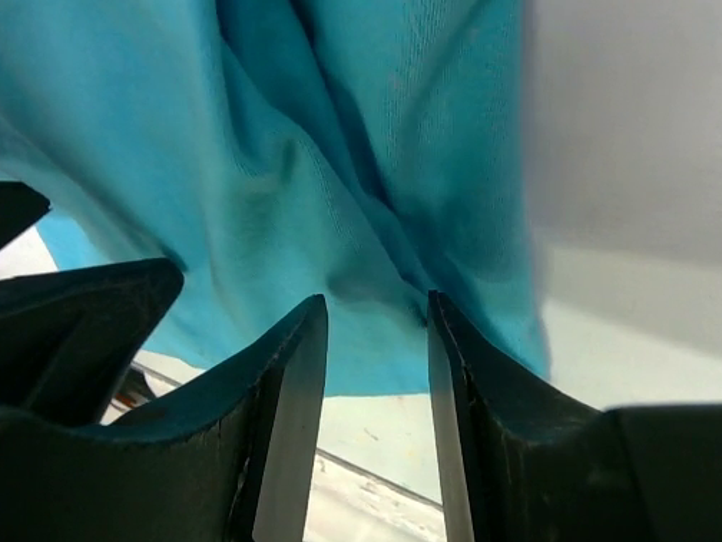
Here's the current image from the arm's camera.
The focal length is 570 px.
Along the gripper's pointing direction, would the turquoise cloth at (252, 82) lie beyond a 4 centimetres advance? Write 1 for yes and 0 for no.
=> 0
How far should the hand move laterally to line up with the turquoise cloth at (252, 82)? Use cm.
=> 2.7 centimetres left
